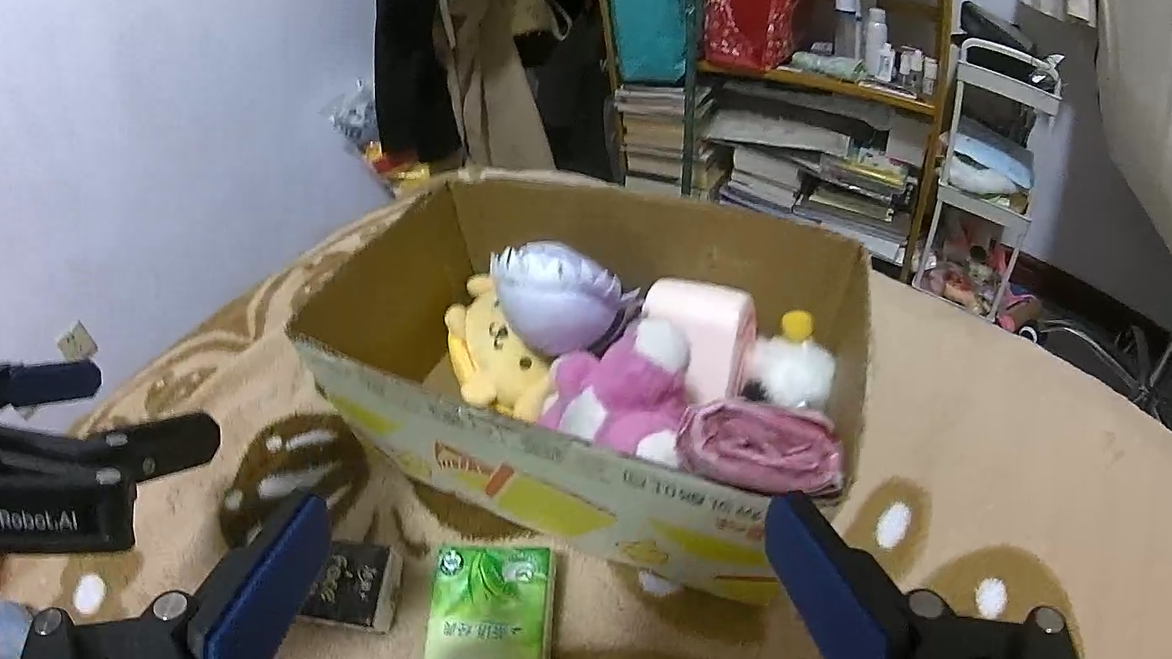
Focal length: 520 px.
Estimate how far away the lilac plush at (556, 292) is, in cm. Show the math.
Real span ~ 5.2 cm
Edge pixels: (523, 343), (582, 254)
Span in pixels = sqrt((582 - 523)**2 + (343 - 254)**2) = 107 px
Depth = focal length * real span / span in pixels = 520 * 5.2 / 107 = 25.3 cm
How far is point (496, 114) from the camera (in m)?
1.10
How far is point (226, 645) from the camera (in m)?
0.06
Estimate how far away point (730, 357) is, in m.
0.23
